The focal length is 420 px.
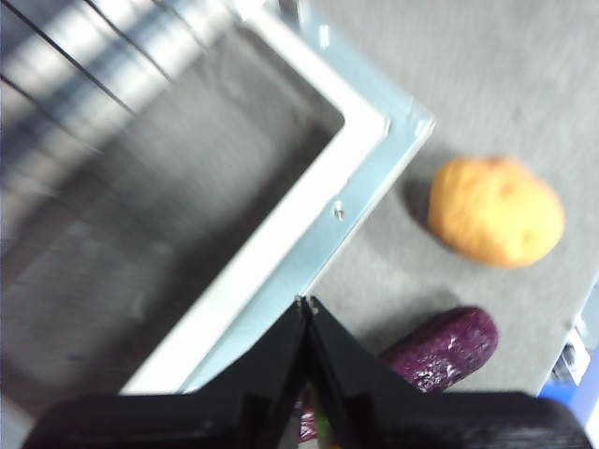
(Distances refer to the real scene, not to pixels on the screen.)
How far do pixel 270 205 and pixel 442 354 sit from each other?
0.14m

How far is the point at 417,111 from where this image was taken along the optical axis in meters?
0.27

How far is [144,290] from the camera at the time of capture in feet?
0.82

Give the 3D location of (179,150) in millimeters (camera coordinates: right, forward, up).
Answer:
(-80, 267, 47)

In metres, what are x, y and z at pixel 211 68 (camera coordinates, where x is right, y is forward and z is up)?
(-0.063, 0.280, 0.103)

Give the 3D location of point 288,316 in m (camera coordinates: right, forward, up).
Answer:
(-0.005, 0.114, -0.025)

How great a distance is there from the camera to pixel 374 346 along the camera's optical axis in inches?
11.00

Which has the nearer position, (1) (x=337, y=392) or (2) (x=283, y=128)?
(1) (x=337, y=392)

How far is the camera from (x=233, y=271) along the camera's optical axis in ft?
0.73

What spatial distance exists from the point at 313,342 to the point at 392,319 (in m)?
0.19

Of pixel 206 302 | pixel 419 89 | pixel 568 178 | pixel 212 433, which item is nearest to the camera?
pixel 212 433

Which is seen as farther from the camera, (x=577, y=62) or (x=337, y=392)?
(x=577, y=62)

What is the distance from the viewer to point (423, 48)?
0.33 m

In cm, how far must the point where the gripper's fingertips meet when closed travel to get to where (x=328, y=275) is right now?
15.7

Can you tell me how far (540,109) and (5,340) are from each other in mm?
405

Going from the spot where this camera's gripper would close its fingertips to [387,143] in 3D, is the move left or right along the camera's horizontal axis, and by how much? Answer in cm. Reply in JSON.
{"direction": "right", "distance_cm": 4.8}

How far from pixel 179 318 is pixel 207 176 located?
8.9 cm

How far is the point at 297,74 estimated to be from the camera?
0.973 ft

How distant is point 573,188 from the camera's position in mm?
347

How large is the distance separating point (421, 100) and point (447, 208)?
0.10m

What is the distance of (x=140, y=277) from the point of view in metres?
0.25

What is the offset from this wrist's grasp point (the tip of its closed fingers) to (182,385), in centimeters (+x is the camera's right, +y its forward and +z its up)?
(-6.1, 8.4, -4.9)

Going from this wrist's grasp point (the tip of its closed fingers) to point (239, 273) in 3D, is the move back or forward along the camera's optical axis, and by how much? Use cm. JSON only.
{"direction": "forward", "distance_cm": 10.1}

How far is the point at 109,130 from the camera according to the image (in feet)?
0.84

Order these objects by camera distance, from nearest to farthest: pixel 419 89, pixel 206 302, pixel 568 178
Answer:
pixel 206 302 < pixel 419 89 < pixel 568 178

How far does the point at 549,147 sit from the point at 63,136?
0.35 m

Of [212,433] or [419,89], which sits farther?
[419,89]
